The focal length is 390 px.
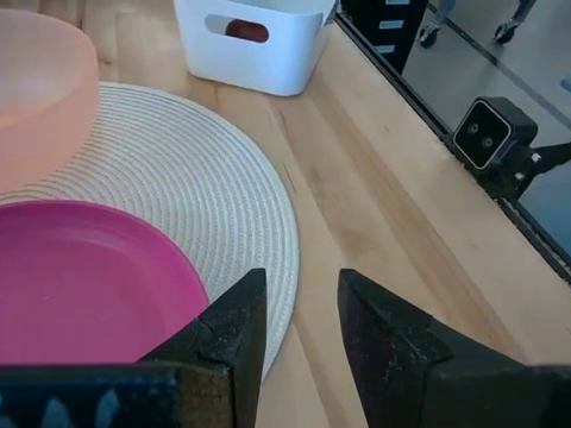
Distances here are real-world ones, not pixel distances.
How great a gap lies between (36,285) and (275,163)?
0.186 m

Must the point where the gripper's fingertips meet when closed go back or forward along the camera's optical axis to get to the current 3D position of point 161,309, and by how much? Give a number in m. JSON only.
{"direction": "forward", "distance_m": 0.097}

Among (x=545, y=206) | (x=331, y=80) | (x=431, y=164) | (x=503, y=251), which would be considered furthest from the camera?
(x=545, y=206)

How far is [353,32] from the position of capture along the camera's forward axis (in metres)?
0.488

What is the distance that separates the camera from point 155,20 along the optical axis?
461 millimetres

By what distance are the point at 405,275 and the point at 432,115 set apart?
19.7 centimetres

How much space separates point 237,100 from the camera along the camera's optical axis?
14.37 inches

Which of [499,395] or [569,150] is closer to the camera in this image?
[499,395]

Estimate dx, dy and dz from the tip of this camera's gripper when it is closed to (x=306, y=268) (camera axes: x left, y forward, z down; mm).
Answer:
(-8, 139, 15)

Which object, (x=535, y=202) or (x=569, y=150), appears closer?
(x=535, y=202)

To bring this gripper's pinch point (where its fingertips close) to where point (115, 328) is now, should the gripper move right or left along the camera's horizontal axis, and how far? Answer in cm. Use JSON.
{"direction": "left", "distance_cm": 9.6}

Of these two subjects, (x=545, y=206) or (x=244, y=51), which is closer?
(x=244, y=51)

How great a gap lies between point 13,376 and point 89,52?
0.961 feet

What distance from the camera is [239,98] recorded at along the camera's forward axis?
0.368 meters

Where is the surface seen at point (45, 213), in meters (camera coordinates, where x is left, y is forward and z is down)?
(0.145, 0.224, 0.000)

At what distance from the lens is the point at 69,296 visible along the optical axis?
209 mm

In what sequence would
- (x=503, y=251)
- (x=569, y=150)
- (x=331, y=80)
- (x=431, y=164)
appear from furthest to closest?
(x=569, y=150)
(x=331, y=80)
(x=431, y=164)
(x=503, y=251)

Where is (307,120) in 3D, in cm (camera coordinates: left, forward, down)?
(-2.0, 35.6, -8.6)

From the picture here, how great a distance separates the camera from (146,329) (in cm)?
20.1

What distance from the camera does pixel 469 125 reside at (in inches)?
12.68

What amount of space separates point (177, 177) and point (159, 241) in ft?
0.268

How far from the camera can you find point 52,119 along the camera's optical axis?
0.228m

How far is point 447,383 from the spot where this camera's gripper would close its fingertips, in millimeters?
58

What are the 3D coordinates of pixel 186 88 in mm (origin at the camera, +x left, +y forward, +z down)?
(97, 370, -122)

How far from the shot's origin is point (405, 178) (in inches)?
12.48

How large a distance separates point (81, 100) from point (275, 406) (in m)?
0.220

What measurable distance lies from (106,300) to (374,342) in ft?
0.585
